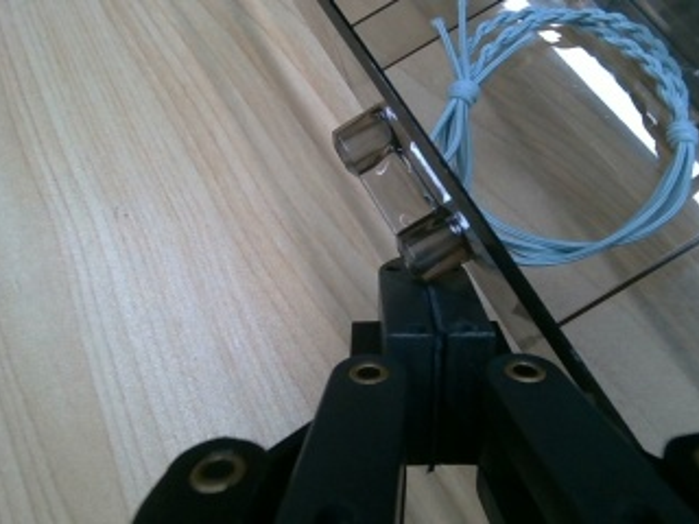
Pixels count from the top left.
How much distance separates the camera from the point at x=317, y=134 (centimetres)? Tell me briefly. It's roughly 13.8 centimetres from the lens.
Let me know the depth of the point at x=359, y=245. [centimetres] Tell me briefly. Its depth is about 12.6 centimetres.
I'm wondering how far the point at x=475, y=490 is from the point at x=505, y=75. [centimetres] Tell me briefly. Roughly 11.6 centimetres in a straight line.
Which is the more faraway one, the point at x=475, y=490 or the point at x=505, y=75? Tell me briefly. The point at x=505, y=75, it's more distant.
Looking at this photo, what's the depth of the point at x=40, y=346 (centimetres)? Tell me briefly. Its depth is about 12.2 centimetres.
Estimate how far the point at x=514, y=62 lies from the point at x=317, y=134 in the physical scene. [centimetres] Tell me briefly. Best guess: 6.5 centimetres.
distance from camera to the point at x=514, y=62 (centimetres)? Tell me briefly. It's about 14.3 centimetres away.
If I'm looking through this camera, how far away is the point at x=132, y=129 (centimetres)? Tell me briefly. Approximately 14.1 centimetres.
